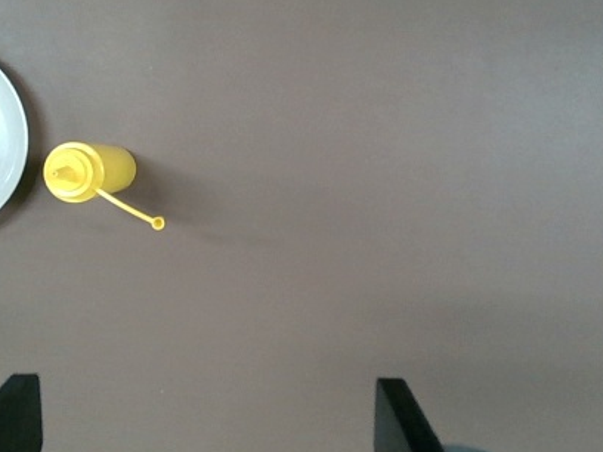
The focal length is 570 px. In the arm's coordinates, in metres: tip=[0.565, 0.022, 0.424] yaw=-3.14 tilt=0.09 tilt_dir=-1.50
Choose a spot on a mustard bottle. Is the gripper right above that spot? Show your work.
Mustard bottle: at (89, 173)
Where the gripper would land: (238, 228)
Offset right in the image ≈ -0.111 m
Offset up in the image ≈ 0.060 m
Image right, in the arm's axes = (cos(yaw), sin(yaw)) = (cos(-3.14), sin(-3.14)) = (-1.000, -0.002)
Image up, in the arm's axes = (-sin(yaw), cos(yaw)) = (0.002, -1.000)
Move = offset right · image right + offset up · image up = -0.111 · (-1.000, -0.002) + 0.060 · (0.002, -1.000) = (0.111, -0.060) m
Goal = tip + move = (0.565, 0.022) + (0.111, -0.060) = (0.676, -0.038) m
Length of the move = √(0.111² + (-0.060)²) = 0.126 m
Lined up (within 0.02 m)? 0.126 ≥ 0.02, so no
